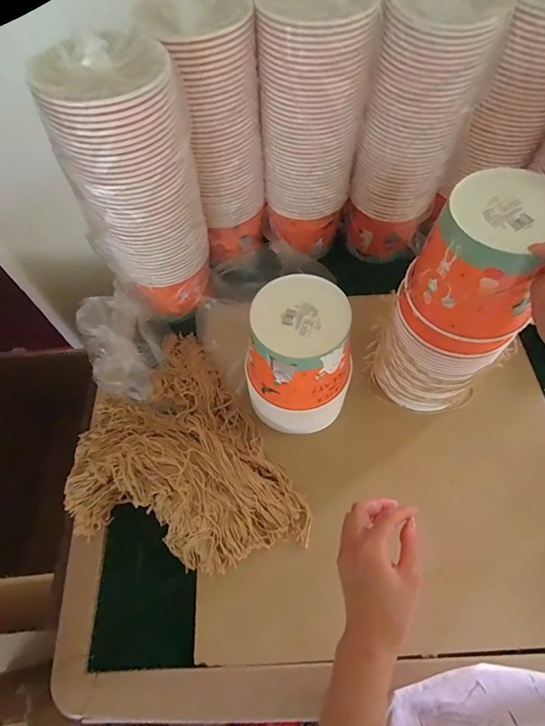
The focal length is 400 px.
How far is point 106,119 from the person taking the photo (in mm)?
448

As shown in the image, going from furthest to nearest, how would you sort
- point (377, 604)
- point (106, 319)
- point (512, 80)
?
point (106, 319)
point (512, 80)
point (377, 604)

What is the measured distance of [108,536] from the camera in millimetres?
610

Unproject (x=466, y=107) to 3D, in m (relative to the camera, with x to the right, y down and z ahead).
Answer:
(0.278, -0.365, 0.569)

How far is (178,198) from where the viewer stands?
56.1 centimetres

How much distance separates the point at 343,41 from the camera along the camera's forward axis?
0.51 metres

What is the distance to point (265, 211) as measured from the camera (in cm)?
77.5

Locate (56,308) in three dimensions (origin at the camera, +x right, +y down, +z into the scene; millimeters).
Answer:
(-689, -174, 1271)

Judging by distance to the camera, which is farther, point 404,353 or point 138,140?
point 404,353

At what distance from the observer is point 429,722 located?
13.41 inches

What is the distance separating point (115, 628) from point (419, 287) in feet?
2.08

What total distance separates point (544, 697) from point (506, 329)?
0.35 metres

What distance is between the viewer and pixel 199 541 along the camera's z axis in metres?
0.57

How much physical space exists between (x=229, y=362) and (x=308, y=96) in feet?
1.38

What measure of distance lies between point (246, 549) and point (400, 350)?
14.60 inches

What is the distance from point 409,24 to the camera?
0.52m

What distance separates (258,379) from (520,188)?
0.39 meters

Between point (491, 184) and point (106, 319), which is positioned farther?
point (106, 319)

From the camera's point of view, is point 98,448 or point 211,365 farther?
point 211,365

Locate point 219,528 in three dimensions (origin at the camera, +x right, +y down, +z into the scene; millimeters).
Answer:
(-77, 239, 576)

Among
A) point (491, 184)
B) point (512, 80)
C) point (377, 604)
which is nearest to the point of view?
point (377, 604)

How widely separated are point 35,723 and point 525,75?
1.18 metres

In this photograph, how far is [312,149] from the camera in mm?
633
